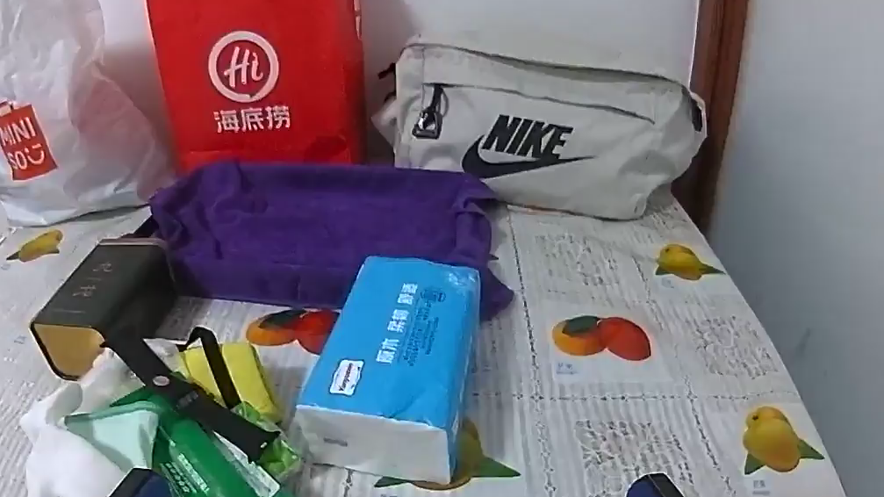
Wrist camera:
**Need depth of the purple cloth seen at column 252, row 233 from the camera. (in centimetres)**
Approximately 54.7 cm.

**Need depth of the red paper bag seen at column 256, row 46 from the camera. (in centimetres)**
Approximately 52.7 cm.

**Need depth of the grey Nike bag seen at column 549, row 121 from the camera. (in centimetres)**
Approximately 53.5 cm.

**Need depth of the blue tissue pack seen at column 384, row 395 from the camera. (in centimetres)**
Approximately 30.2 cm.

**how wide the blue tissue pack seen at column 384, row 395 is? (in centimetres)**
Approximately 8.9 cm.

